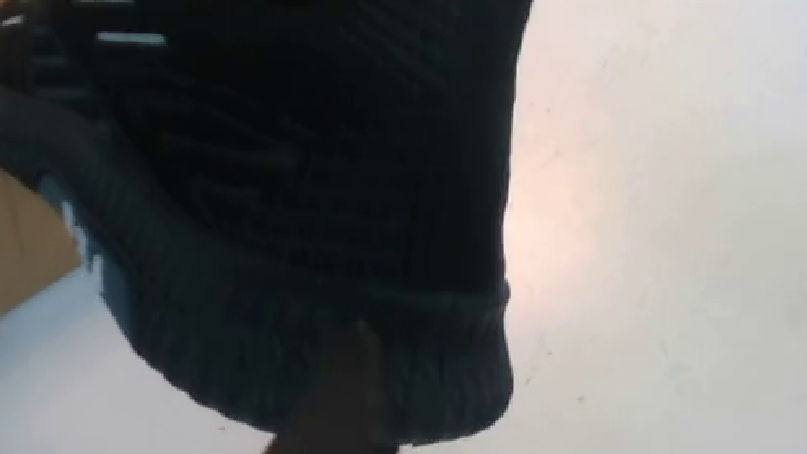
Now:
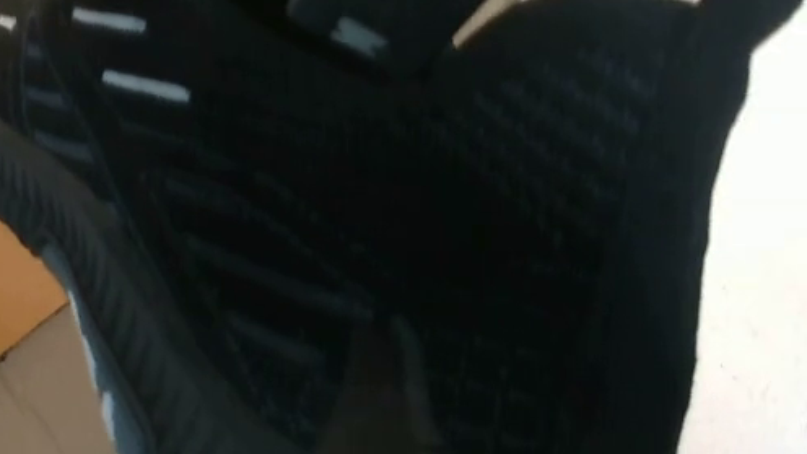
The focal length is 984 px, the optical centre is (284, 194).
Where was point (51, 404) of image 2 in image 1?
hidden
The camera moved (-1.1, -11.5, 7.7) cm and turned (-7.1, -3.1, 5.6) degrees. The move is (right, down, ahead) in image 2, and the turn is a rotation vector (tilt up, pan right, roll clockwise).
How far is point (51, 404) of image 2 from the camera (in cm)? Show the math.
Same point in image 1: hidden, so can't triangulate
Depth ≈ 33.1 cm
